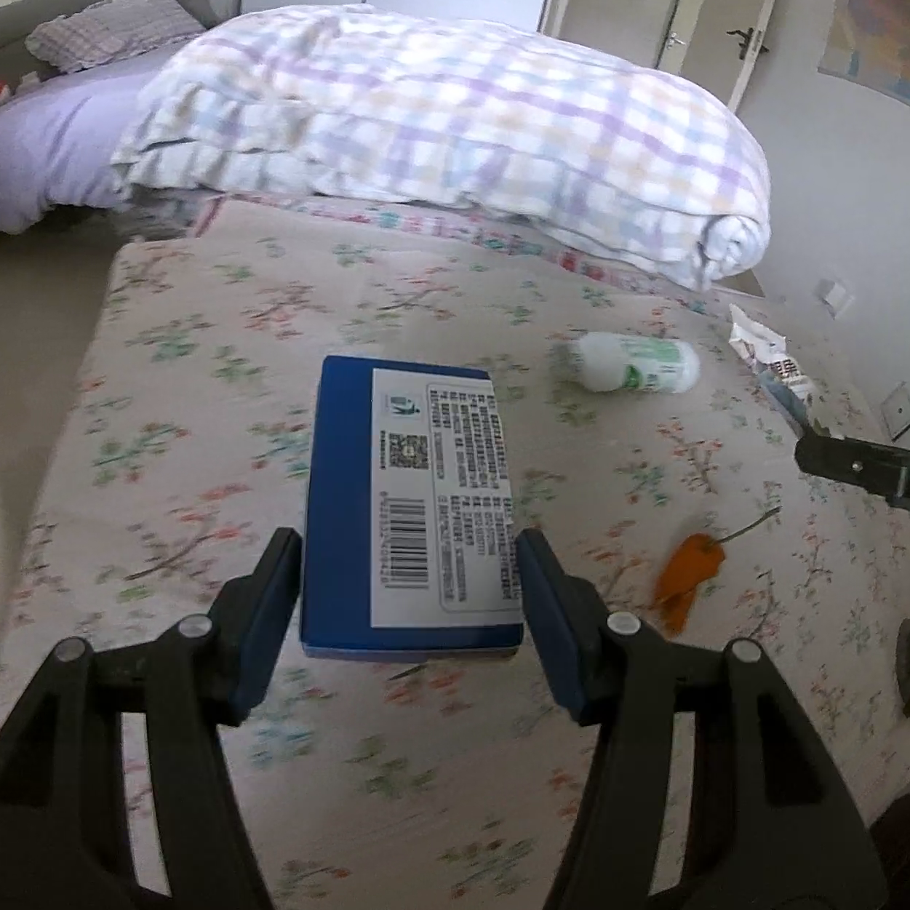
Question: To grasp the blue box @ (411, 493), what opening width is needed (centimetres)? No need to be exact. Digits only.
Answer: 6

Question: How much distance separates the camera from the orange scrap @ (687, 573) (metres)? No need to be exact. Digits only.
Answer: 0.19

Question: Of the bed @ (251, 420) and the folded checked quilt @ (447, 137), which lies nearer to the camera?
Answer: bed

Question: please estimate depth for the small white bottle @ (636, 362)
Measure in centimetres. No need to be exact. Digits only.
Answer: 25

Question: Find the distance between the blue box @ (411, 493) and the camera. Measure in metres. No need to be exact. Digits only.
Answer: 0.12

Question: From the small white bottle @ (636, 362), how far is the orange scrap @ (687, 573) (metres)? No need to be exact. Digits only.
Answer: 0.13

